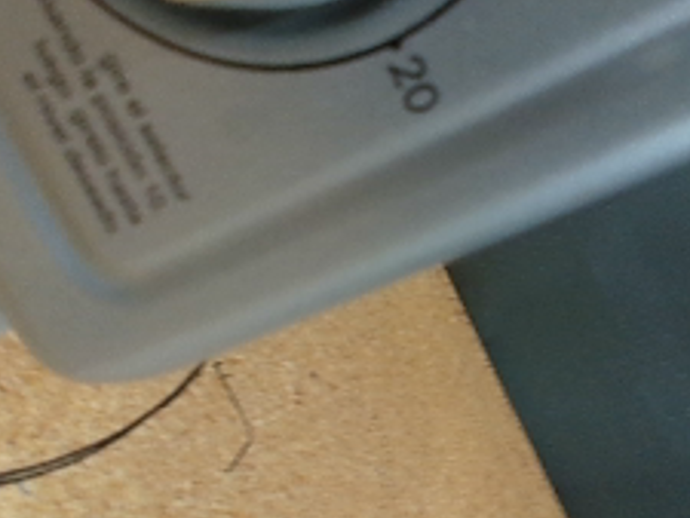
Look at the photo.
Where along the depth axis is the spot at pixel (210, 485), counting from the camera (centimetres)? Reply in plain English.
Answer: The distance from the camera to the spot at pixel (210, 485) is 22.7 centimetres.
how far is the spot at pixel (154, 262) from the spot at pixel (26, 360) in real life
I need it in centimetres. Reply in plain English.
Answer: Straight-line distance, the spot at pixel (26, 360) to the spot at pixel (154, 262): 12.2 centimetres.
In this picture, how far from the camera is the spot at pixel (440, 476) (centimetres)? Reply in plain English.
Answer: From the lens, the spot at pixel (440, 476) is about 35.7 centimetres away.
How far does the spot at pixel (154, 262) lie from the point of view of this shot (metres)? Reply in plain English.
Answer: The camera is separated from the spot at pixel (154, 262) by 0.079 metres.
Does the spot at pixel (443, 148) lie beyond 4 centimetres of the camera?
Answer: yes
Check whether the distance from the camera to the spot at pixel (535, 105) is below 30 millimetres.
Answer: no
